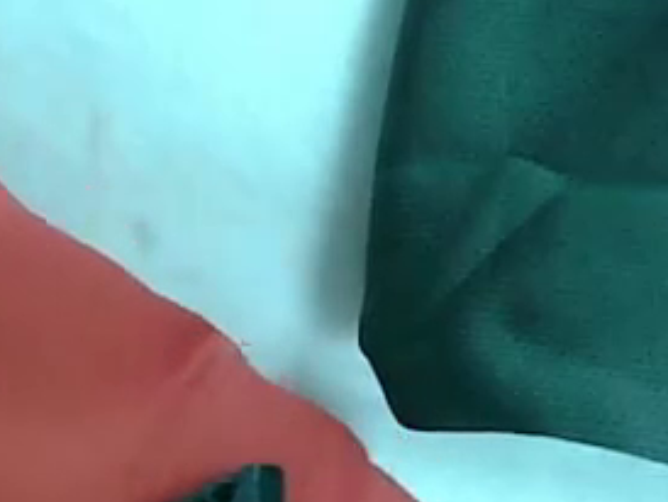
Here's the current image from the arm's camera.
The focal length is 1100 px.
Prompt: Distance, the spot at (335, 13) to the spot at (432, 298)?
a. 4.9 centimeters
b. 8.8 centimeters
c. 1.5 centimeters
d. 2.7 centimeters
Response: a.

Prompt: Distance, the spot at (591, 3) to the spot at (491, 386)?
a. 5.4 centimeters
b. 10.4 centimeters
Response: a.

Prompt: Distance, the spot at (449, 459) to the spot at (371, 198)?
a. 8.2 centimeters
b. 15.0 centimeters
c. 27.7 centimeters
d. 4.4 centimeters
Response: d.

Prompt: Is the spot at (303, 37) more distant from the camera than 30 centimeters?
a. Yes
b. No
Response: b.

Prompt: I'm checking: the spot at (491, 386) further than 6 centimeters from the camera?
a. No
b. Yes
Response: b.

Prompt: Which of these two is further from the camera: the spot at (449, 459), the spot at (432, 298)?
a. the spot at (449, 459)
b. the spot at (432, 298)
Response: a.

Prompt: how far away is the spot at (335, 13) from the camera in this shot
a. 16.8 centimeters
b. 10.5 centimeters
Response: a.

